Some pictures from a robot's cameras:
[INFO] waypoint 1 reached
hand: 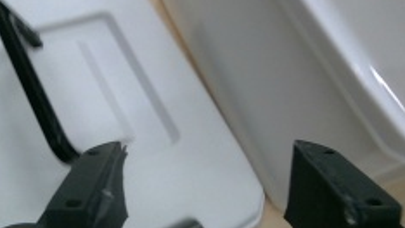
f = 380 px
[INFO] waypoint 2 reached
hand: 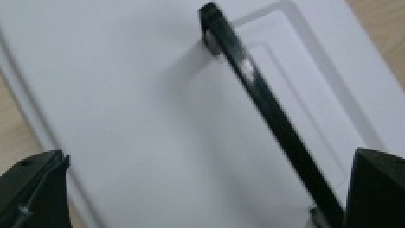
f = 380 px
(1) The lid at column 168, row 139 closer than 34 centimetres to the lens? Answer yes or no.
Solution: yes
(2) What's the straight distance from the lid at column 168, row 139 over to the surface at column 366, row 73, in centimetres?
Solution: 11.6 centimetres
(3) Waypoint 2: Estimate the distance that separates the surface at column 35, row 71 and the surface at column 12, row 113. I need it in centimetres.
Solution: 13.9 centimetres
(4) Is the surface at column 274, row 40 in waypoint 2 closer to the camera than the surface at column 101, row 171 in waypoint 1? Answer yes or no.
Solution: no
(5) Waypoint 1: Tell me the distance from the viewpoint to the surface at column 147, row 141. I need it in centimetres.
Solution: 24.1 centimetres
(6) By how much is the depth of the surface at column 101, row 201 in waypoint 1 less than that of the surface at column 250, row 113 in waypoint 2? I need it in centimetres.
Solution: 9.9 centimetres
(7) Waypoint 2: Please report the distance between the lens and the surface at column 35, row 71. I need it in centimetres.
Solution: 15.2 centimetres
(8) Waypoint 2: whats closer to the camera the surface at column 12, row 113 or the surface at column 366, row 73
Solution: the surface at column 366, row 73
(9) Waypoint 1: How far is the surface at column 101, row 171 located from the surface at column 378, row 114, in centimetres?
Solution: 11.6 centimetres
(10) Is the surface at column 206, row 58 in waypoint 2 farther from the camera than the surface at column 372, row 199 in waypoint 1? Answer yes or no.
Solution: yes
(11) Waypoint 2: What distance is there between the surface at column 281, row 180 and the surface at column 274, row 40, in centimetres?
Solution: 7.2 centimetres
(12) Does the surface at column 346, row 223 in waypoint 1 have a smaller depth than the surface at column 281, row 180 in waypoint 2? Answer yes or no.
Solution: yes
